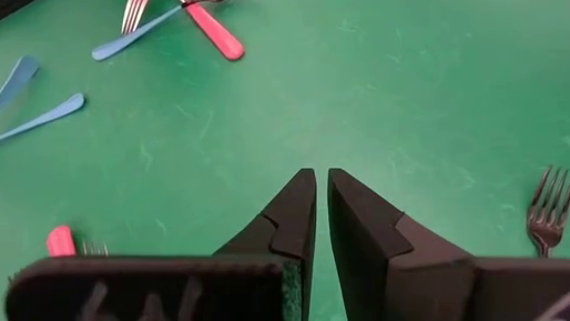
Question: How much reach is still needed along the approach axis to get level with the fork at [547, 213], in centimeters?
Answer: 11.4 cm

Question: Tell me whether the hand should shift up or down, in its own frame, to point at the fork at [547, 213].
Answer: Down

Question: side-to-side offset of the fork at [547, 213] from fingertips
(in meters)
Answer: Right: 0.170 m

